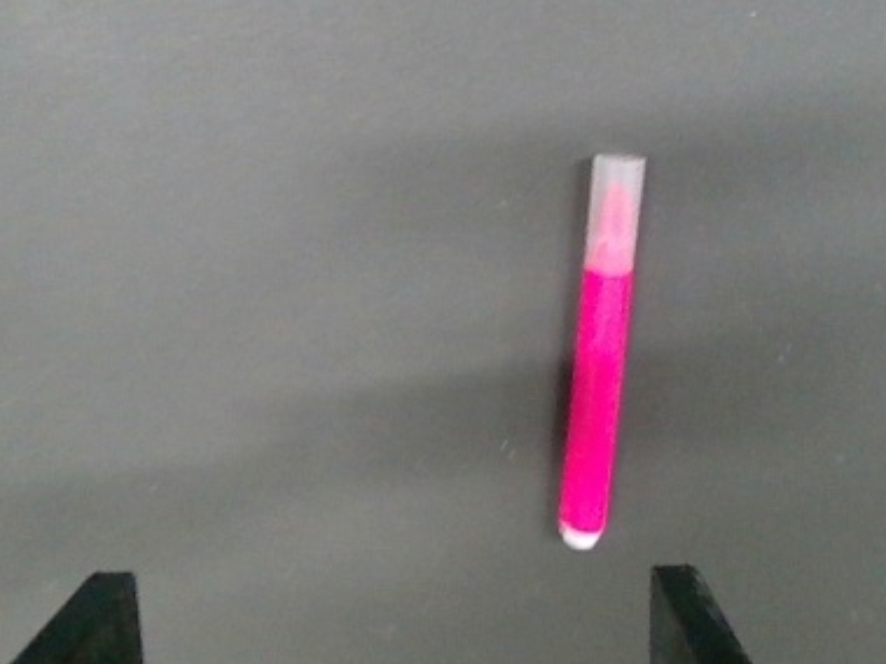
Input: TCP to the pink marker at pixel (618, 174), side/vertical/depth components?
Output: 2.4 inches to the right / 3.4 inches up / 4.8 inches forward
